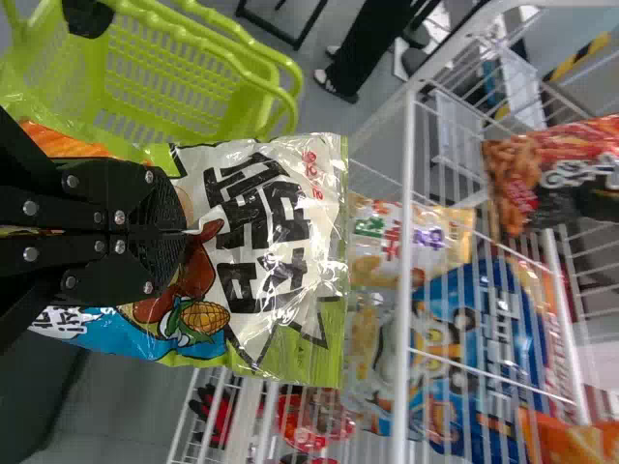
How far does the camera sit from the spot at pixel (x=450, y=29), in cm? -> 272.1
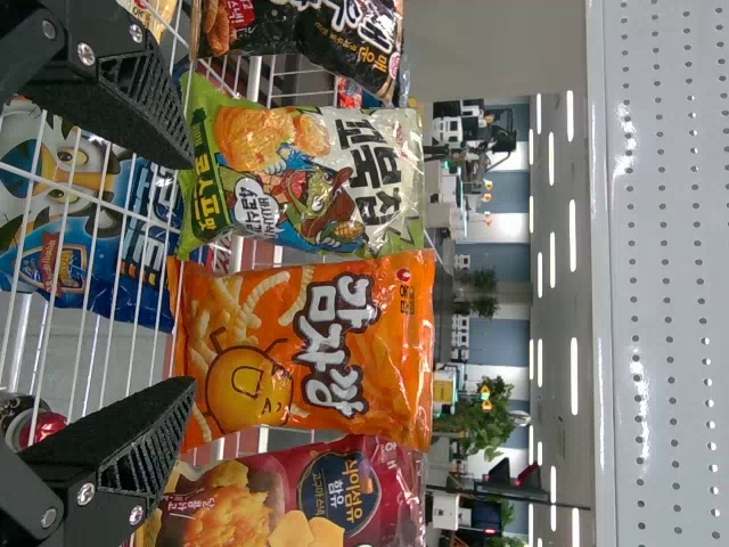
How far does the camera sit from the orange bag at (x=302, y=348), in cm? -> 35.7
